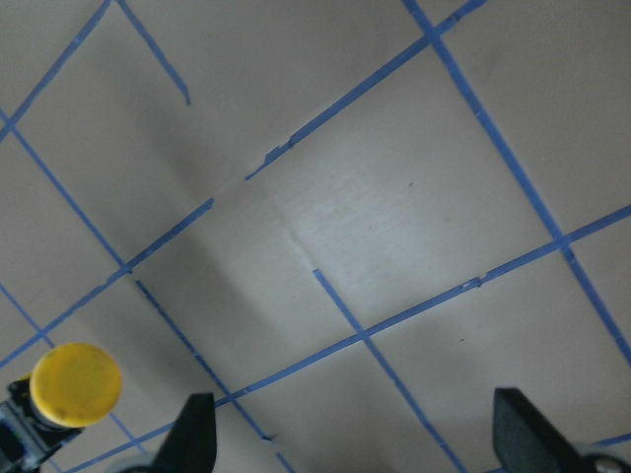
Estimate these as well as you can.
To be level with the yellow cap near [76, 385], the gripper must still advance 15.9 centimetres.
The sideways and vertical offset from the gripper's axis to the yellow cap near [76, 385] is 18.4 centimetres left and 6.7 centimetres down.
